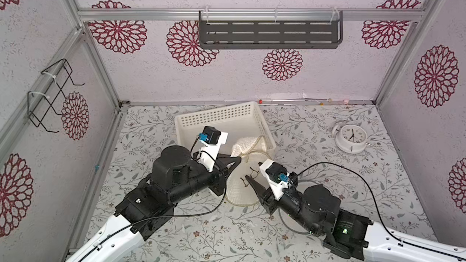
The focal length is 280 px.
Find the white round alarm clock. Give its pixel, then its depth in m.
(350, 138), 1.059 m
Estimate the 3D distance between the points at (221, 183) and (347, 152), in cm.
65.7
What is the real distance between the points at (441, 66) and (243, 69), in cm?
69.2
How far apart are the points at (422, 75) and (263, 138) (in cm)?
69.4
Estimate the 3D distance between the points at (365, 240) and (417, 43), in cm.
83.6
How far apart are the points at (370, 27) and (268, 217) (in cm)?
78.0
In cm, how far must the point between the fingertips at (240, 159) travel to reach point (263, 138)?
9.4
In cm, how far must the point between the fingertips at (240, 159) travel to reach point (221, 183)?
10.8
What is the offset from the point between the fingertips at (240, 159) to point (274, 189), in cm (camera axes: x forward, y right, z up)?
-8.6, 7.2, -5.5
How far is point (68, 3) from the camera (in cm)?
89.2
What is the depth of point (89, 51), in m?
1.031
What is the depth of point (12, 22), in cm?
69.1
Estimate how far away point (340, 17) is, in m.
0.921
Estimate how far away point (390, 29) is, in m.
1.033
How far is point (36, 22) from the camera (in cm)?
77.4
